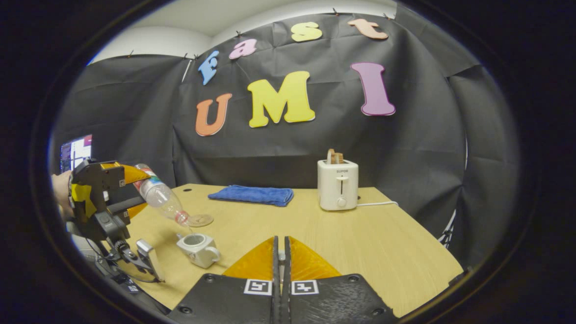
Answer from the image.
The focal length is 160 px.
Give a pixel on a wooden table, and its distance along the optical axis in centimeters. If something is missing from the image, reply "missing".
x=385, y=249, 23cm

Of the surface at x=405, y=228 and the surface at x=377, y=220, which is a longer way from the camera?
the surface at x=377, y=220

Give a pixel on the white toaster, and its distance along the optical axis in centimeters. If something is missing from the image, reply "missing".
x=337, y=184, 45cm

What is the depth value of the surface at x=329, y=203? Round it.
47cm

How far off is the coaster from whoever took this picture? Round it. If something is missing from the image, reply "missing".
40cm

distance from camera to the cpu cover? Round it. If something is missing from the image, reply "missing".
missing

